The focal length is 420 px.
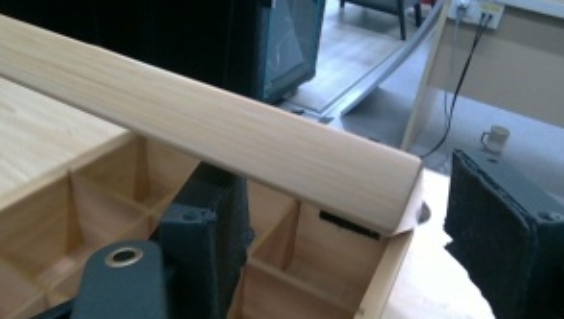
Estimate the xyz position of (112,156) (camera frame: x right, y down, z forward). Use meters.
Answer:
(-0.123, -0.002, 0.316)

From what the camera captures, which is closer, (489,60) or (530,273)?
(530,273)

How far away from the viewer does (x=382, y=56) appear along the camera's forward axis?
2.76 m

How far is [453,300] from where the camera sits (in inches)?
12.42

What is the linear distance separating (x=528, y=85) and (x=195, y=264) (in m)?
1.59

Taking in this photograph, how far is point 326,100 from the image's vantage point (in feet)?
6.90

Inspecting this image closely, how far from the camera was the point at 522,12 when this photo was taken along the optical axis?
1280 millimetres

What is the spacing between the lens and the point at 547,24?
4.124 feet

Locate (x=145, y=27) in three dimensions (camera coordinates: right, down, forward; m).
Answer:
(-0.454, -0.442, 1.432)

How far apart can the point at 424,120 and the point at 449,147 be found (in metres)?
0.21

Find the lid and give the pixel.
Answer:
[149, 116]

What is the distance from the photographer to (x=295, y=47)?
1989 mm

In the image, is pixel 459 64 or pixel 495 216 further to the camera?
pixel 459 64

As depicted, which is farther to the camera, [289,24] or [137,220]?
[289,24]

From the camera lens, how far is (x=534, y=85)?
1.36m

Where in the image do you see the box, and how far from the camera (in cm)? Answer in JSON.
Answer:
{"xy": [33, 241], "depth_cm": 27.8}

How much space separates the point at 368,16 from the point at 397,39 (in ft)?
1.93

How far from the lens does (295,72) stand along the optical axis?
207.9 cm

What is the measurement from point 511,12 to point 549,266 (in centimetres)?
150.2
